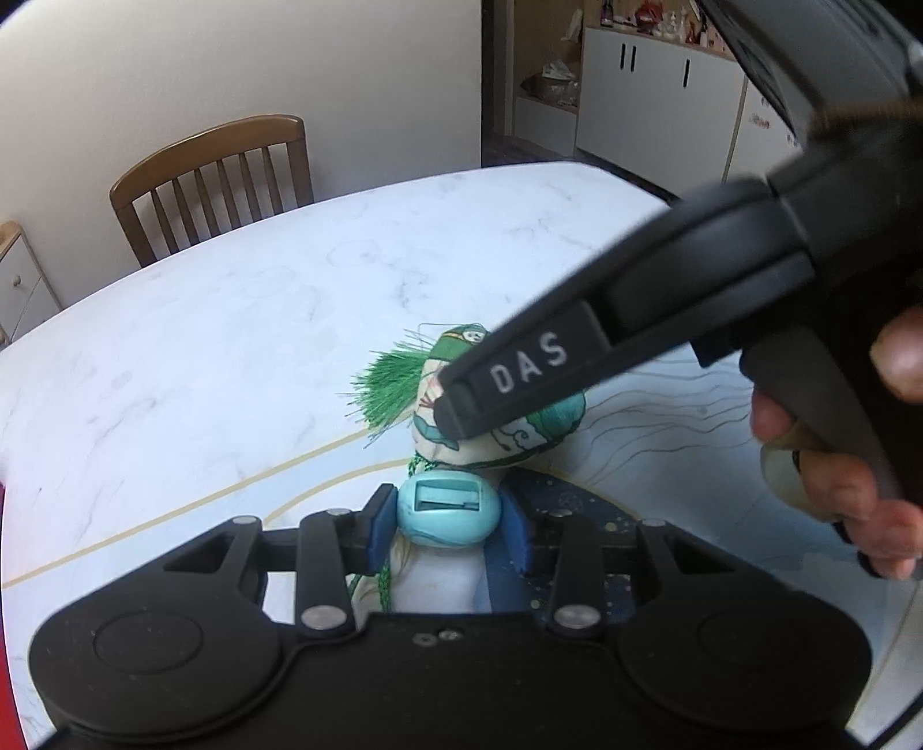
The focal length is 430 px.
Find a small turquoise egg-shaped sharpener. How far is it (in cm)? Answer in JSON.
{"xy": [443, 509], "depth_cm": 14.2}
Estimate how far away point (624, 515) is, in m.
0.186
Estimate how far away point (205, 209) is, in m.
0.795
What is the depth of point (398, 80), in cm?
88.6
